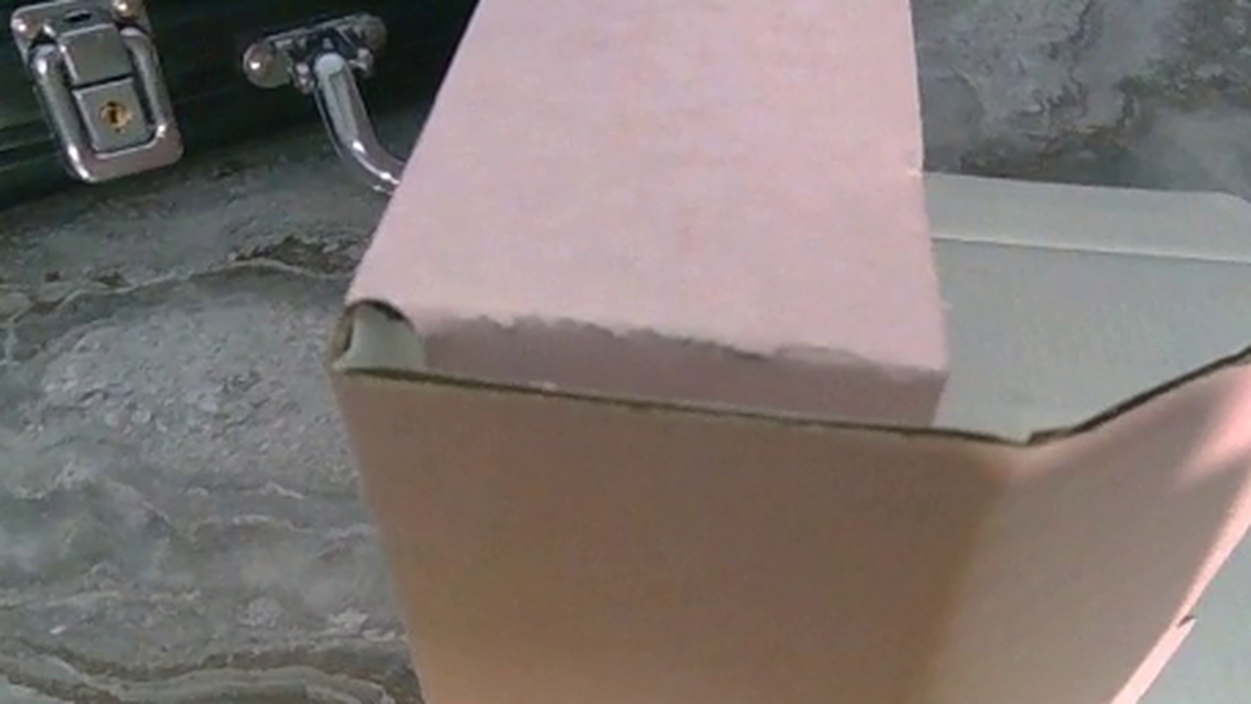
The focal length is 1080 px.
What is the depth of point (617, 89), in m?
0.07
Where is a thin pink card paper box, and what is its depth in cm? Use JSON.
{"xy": [759, 628], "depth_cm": 6.5}
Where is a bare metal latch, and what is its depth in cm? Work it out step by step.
Position in the image: (91, 58)
Endpoints: (41, 101), (160, 68)
Span in the image = sqrt((160 - 41)**2 + (101 - 68)**2) = 123 px
Physical span ~ 2.5 cm
Distance = focal length * physical span / span in the image = 1080 * 2.5 / 123 = 22.0 cm
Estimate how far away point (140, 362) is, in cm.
22.7
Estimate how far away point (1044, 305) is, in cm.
25.6
